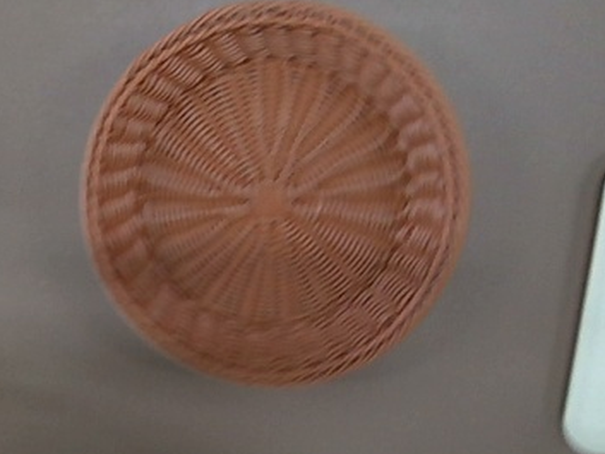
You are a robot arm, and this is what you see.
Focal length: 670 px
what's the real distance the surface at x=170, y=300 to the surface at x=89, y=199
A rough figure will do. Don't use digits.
Eleven centimetres.
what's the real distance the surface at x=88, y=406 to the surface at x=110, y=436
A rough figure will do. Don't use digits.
Four centimetres.
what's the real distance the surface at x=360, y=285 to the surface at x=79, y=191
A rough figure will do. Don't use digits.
Twenty-five centimetres.
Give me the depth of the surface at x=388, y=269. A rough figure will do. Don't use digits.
Fifty-six centimetres.
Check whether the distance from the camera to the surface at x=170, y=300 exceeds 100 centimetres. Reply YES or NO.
NO.
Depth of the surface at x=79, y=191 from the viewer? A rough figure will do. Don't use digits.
Fifty-six centimetres.
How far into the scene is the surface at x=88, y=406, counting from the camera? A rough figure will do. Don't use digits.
Fifty-nine centimetres.
